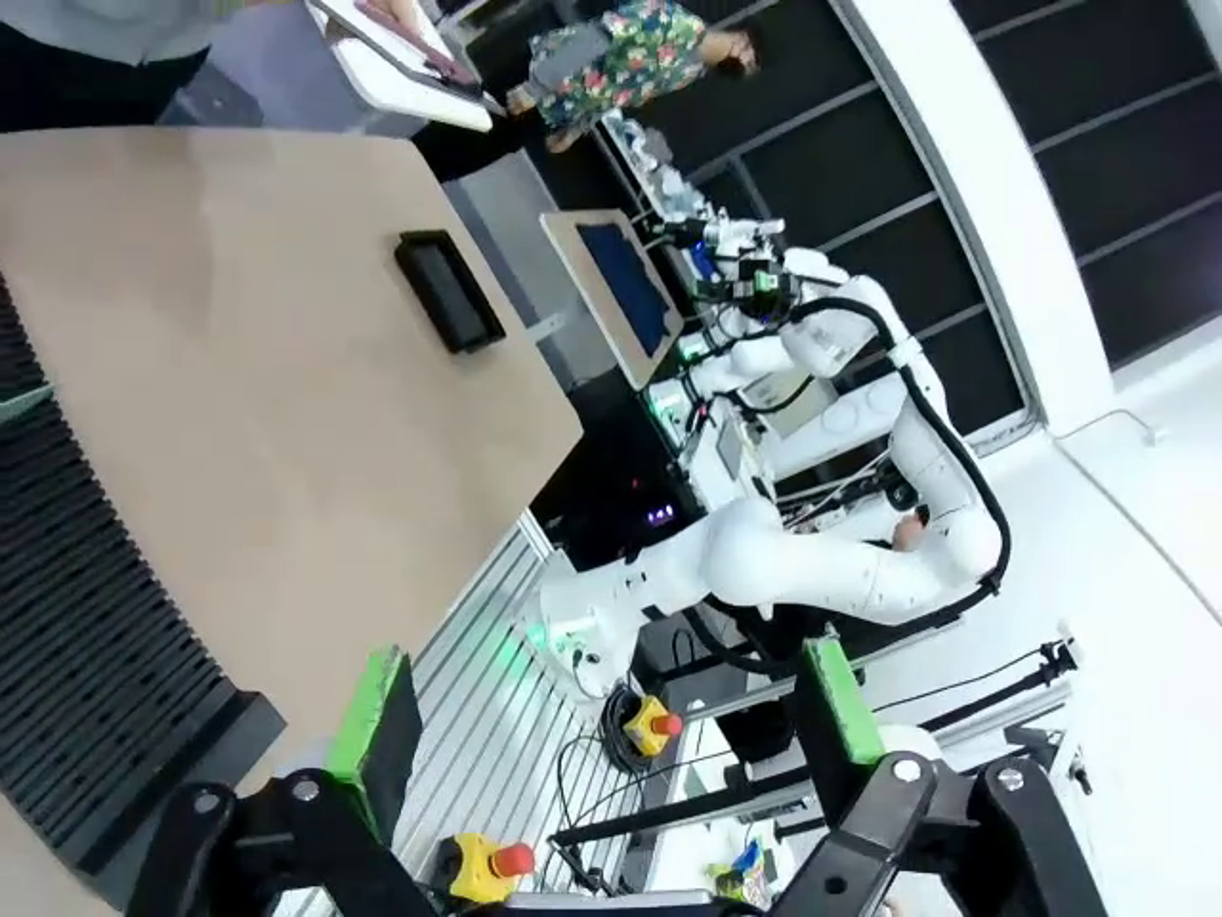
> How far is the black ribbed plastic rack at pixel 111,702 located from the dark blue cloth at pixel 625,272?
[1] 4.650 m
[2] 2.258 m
[2] 2.258 m
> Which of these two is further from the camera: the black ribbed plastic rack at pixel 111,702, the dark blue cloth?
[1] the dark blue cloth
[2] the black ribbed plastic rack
[1] the dark blue cloth
